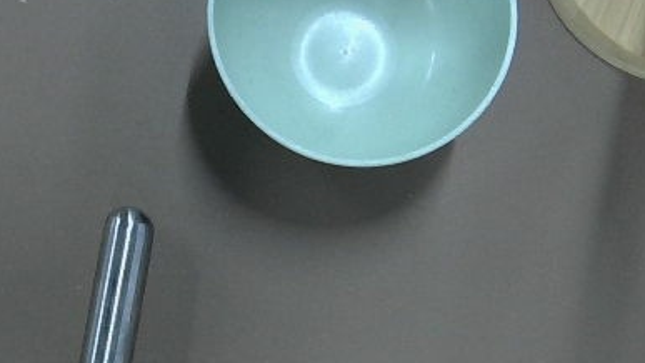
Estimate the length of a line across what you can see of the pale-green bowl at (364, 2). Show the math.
Physical size ≈ 13.2 cm
Opposite edges: (209, 16), (515, 16)
Size in pixels = 515 − 209 = 306 px
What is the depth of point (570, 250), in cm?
37.8
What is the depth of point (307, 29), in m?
0.378
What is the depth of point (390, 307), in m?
0.377
